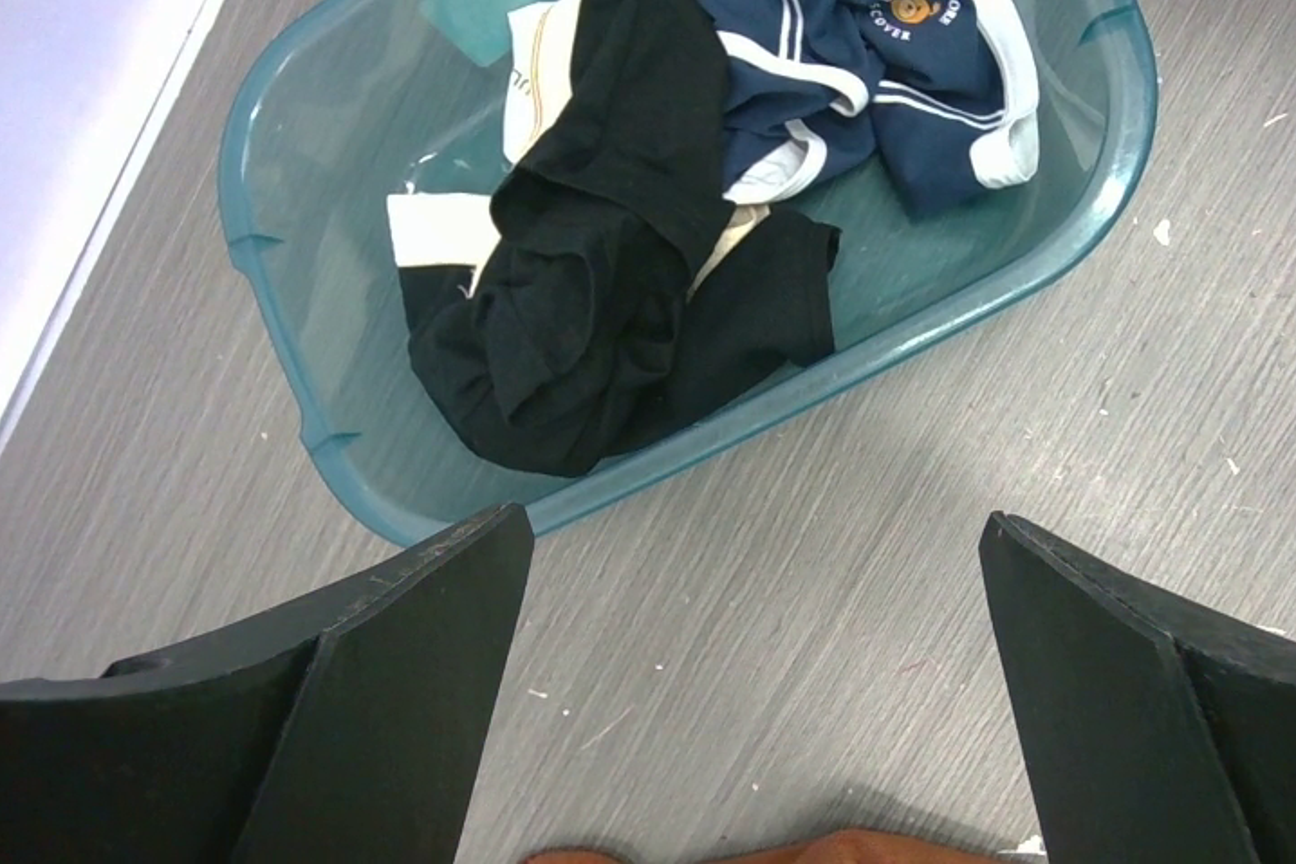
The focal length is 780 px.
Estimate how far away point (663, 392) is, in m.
0.33
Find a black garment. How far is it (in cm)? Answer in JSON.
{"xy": [569, 363], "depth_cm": 28.2}
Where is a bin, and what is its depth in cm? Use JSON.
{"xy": [367, 107], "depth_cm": 36.9}
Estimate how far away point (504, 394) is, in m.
0.29
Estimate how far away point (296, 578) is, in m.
0.43
